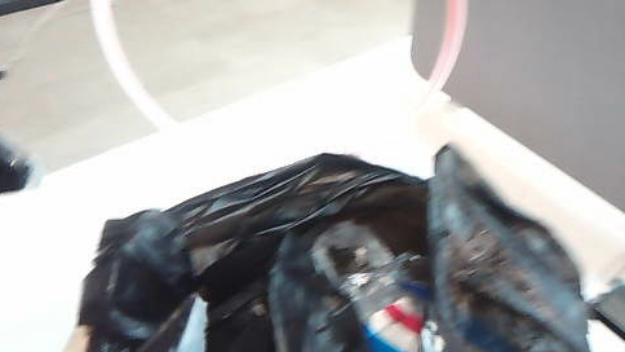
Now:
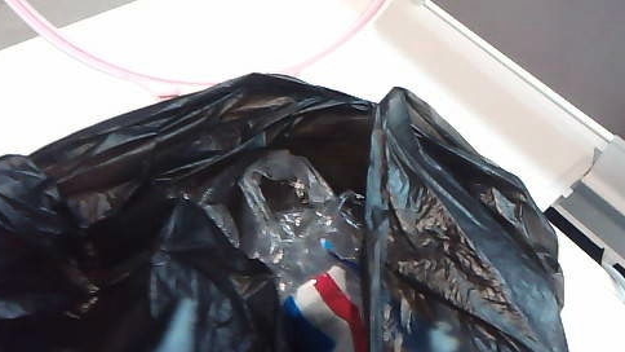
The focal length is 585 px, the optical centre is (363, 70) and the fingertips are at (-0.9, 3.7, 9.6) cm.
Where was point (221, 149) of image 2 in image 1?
[300, 215]
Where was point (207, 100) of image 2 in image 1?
[290, 174]
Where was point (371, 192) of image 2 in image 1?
[431, 219]
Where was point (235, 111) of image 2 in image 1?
[311, 185]
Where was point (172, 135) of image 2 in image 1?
[263, 201]
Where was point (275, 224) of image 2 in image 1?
[343, 281]
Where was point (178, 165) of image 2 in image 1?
[267, 227]
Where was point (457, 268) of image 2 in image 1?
[501, 275]
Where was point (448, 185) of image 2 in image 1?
[491, 220]
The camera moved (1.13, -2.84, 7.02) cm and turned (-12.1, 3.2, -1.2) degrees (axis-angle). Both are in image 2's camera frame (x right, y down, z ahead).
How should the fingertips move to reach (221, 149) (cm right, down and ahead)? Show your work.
Same point in image 1: (300, 215)
Lens distortion: small
With the camera's turn undone = (300, 215) rotated by (12.1, -3.2, 1.2) degrees = (267, 88)
Shift in y = 88 - 149 = -61 px
Pixels from centre = 88 - 70 = 18 px
Depth = (focal length * move down - pixels from centre * move ahead) / shift = (585 * (-2.84) - 18 * 7.02) / (-61) = (-1661.4 - 126.36) / (-61) = -1787.76 / (-61) = 29.3 cm
Right of the camera = (x - centre x) * depth / focal length = (221 - 363) * 29.3 / 585 = -7.1 cm
Down from the camera = (y - centre y) * depth / focal length = (149 - 70) * 29.3 / 585 = 4.0 cm
From the fingertips = (right, down, depth) - fingertips = (-7.1, 4.0, 29.3) - (-0.9, 3.7, 9.6) = (-6.2, 0.3, 19.7) cm
Between the fingers? no
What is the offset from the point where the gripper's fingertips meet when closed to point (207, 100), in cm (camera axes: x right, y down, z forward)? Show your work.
Same point in image 1: (290, 174)
Lens distortion: small
With the camera's turn undone = (290, 174) rotated by (12.1, -3.2, 1.2) degrees = (257, 48)
Shift in y = 48 - 100 = -52 px
Pixels from centre = 48 - 70 = -22 px
Depth = (focal length * move down - pixels from centre * move ahead) / shift = (585 * (-2.84) - (-22) * 7.02) / (-52) = (-1661.4 - (-154.44)) / (-52) = -1506.96 / (-52) = 29.0 cm
Right of the camera = (x - centre x) * depth / focal length = (207 - 363) * 29.0 / 585 = -7.7 cm
Down from the camera = (y - centre y) * depth / focal length = (100 - 70) * 29.0 / 585 = 1.5 cm
From the fingertips = (right, down, depth) - fingertips = (-7.7, 1.5, 29.0) - (-0.9, 3.7, 9.6) = (-6.8, -2.2, 19.4) cm
Between the fingers? no
